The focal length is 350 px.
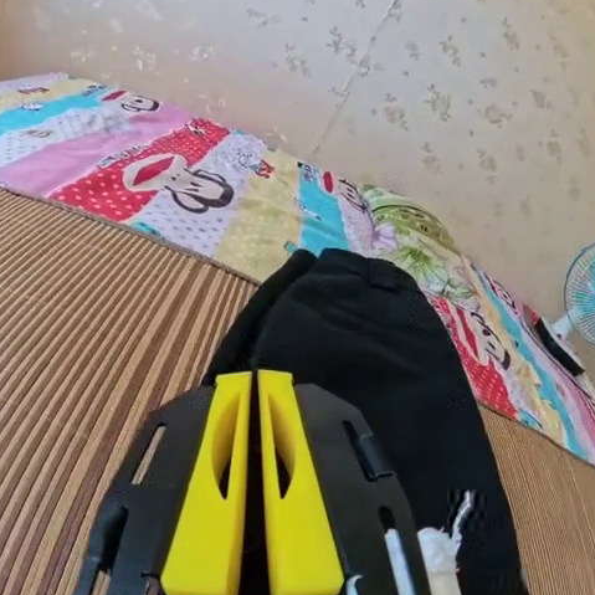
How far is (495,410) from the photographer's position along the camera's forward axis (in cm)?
45.1

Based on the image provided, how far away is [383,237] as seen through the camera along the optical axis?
0.78 m

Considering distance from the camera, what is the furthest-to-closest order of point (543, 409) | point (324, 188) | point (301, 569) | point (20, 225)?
point (324, 188) > point (543, 409) > point (20, 225) > point (301, 569)

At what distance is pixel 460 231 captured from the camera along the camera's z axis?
1.08 m

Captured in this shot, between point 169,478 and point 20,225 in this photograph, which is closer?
point 169,478

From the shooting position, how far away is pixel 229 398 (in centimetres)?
9.8

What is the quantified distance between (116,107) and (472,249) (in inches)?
43.00

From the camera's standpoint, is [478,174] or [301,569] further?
[478,174]

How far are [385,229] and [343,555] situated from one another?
31.74 inches

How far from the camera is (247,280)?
0.37 meters

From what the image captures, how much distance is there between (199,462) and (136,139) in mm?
653

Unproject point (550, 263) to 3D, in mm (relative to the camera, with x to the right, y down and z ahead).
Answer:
(911, -167, 1102)

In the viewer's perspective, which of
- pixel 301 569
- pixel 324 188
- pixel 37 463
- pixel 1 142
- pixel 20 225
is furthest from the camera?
pixel 324 188

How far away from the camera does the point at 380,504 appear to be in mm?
67

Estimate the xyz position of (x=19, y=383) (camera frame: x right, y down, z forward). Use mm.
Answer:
(-164, 43, 159)

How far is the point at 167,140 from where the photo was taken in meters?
0.63

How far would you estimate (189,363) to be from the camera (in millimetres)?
239

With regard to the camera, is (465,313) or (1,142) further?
(465,313)

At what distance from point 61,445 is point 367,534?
6.67 inches

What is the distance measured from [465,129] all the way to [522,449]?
0.88 m

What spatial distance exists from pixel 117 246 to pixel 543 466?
0.62 meters

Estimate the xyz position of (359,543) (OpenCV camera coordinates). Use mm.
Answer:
(14, 48, 58)

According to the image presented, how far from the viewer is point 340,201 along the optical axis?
0.83 m
